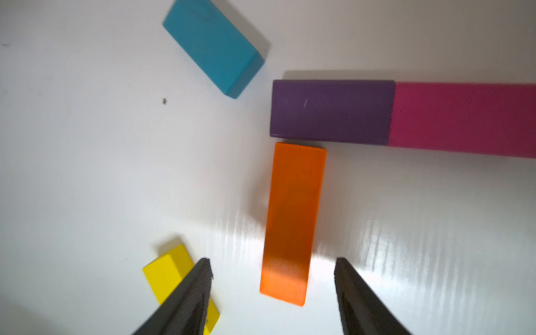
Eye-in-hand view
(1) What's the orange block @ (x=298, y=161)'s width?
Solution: 1.0 inches
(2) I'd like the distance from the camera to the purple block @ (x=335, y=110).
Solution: 3.6 inches
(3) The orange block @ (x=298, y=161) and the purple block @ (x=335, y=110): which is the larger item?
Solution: The orange block
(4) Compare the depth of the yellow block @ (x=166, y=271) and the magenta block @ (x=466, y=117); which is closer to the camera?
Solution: The magenta block
